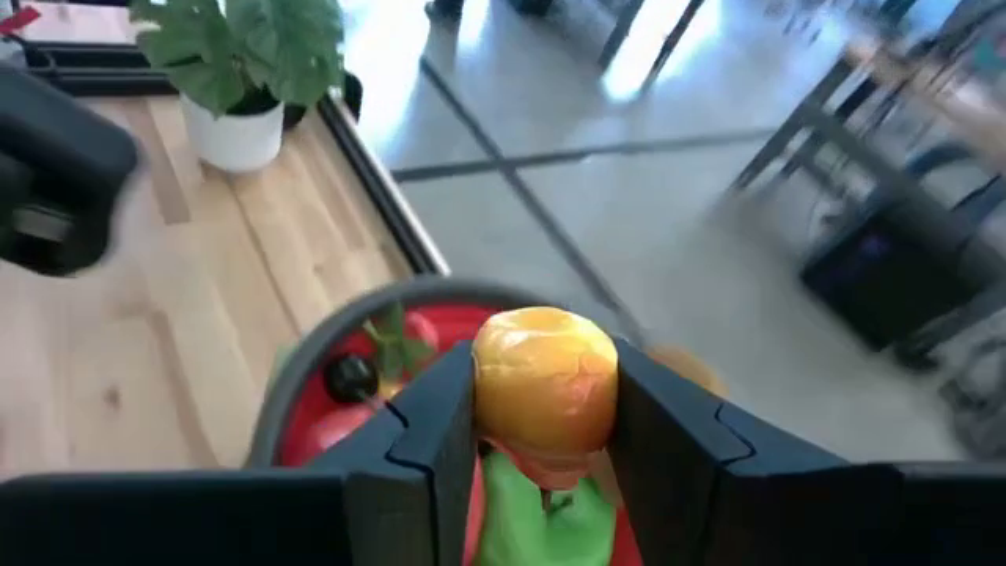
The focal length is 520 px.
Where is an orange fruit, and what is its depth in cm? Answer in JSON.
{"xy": [546, 356], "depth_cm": 9.0}
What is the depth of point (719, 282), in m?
2.192
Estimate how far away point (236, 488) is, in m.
0.035
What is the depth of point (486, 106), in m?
2.474
